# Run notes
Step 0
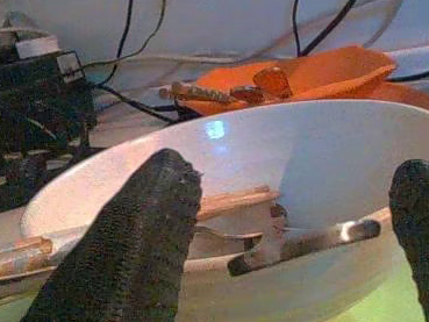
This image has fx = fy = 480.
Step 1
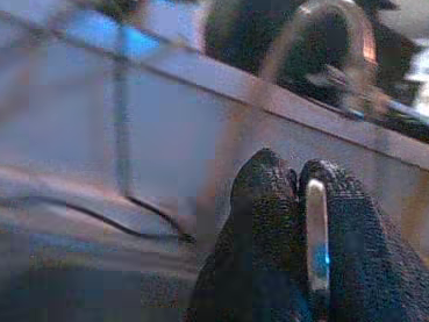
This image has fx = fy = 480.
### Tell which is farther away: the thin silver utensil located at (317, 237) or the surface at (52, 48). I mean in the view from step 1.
the surface at (52, 48)

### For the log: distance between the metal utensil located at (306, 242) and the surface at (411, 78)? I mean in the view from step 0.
47.2 centimeters

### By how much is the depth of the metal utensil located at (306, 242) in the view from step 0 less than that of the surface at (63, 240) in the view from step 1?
41.0 centimeters

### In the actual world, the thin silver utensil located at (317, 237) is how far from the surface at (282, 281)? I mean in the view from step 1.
1.0 centimeters

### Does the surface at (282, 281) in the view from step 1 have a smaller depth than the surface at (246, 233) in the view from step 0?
yep

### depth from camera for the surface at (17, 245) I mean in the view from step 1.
47.2 centimeters

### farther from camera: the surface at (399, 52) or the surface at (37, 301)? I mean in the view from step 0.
the surface at (399, 52)

